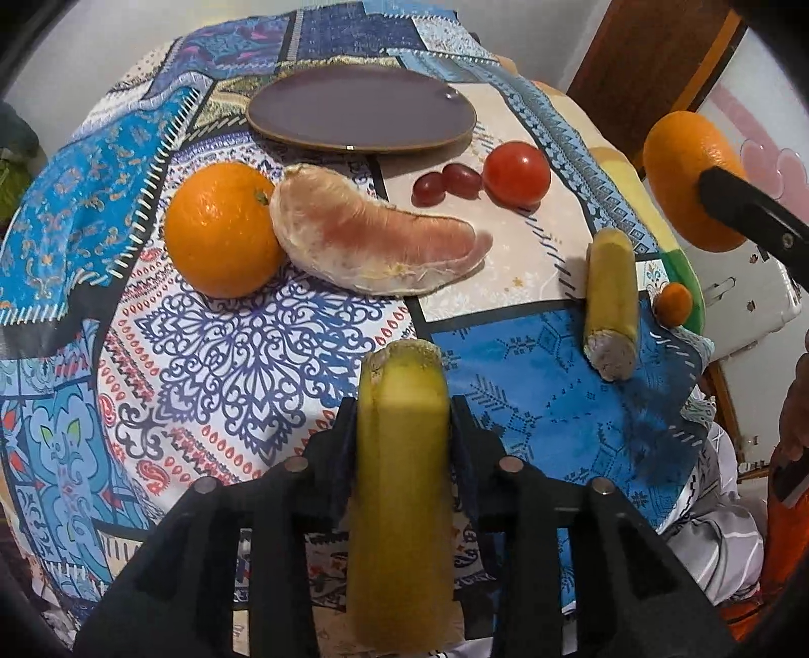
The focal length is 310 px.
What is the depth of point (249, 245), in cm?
11.5
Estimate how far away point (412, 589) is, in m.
0.072
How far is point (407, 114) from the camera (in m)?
0.225
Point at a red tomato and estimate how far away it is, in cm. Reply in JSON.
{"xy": [516, 172], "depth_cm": 17.8}
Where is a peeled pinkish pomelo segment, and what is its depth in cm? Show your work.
Position in the image: (374, 248)
Endpoints: (355, 291), (388, 203)
Apparent span = √((388 − 355)² + (291 − 203)²) = 94 px
Actual span ≈ 4.4 cm
Distance from the camera = focal length × actual span / apparent span = 310 × 4.4 / 94 = 14.5 cm
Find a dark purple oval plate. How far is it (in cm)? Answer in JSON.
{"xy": [362, 109], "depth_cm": 21.8}
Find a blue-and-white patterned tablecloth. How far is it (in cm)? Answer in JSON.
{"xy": [243, 344], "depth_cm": 13.2}
